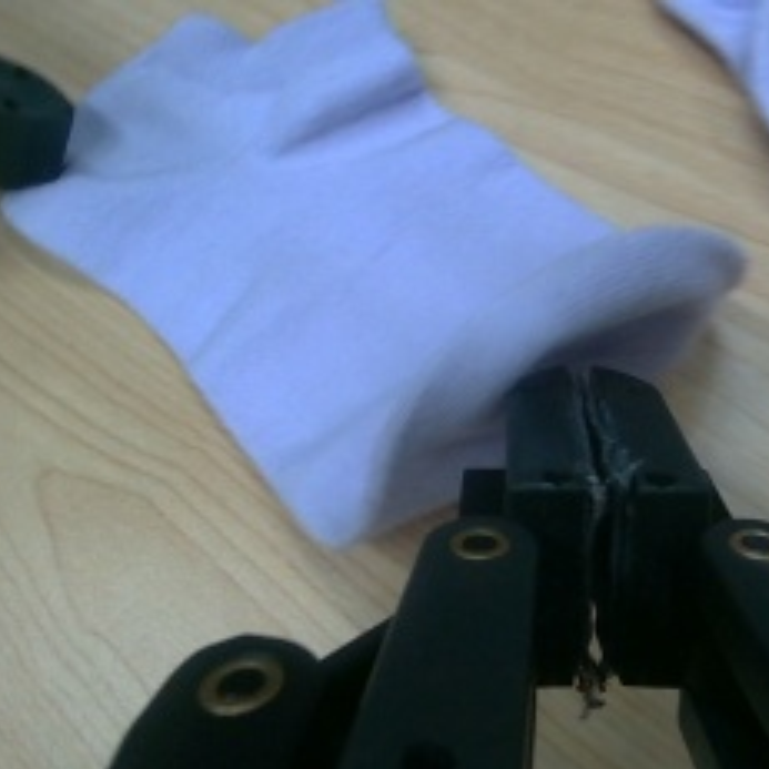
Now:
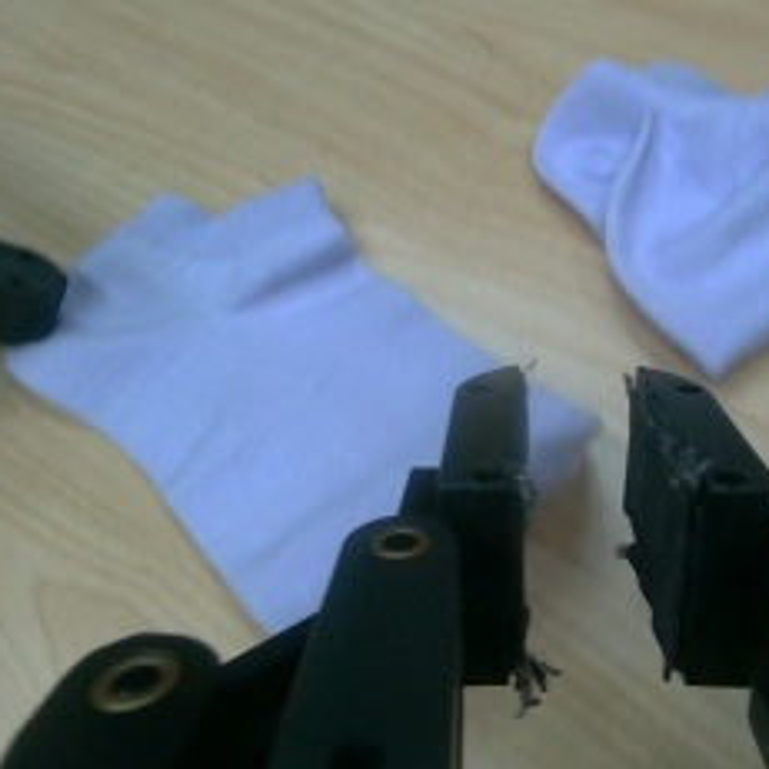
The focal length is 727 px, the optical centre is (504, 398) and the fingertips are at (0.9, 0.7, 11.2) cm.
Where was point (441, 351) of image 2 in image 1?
[531, 211]
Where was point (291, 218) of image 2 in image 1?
[345, 45]
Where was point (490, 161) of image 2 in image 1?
out of view
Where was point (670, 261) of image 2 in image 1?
out of view
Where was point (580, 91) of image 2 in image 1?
out of view
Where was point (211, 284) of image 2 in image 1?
[247, 123]
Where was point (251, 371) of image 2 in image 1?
[295, 229]
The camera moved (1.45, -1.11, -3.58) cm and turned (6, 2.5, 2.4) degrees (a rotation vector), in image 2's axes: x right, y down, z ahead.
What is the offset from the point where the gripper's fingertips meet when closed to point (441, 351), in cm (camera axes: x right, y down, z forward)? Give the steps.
Match in image 1: (531, 211)
Lens distortion: small
Corrected for the turn = (531, 211) rotated by (-6, -2.5, -2.4) degrees = (493, 290)
Shift in y = 290 - 351 = -61 px
Pixels from centre = 290 - 398 = -108 px
Depth = (focal length × move down - pixels from centre × move ahead) / shift = (727 × (-1.11) - (-108) × (-3.58)) / (-61) = (-806.97 - 386.64) / (-61) = -1193.61 / (-61) = 19.6 cm
Right of the camera = (x - centre x) × depth / focal length = (441 - 504) × 19.6 / 727 = -1.7 cm
Down from the camera = (y - centre y) × depth / focal length = (351 - 398) × 19.6 / 727 = -1.3 cm
From the fingertips = (right, down, depth) - fingertips = (-1.7, -1.3, 19.6) - (0.9, 0.7, 11.2) = (-2.6, -2.0, 8.4) cm
Would closing now pinch that exact spot? no
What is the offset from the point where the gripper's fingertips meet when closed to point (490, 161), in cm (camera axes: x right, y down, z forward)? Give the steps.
Match in image 1: out of view, so can't triangulate
Estimated depth ≈ 23.0 cm
Right of the camera = (x - centre x) × depth / focal length = (490 - 504) × 23.0 / 727 = -0.4 cm
Down from the camera = (y - centre y) × depth / focal length = (161 - 398) × 23.0 / 727 = -7.5 cm
From the fingertips = (right, down, depth) - fingertips = (-0.4, -7.5, 23.0) - (0.9, 0.7, 11.2) = (-1.3, -8.2, 11.8) cm
Would closing now pinch that exact spot? no
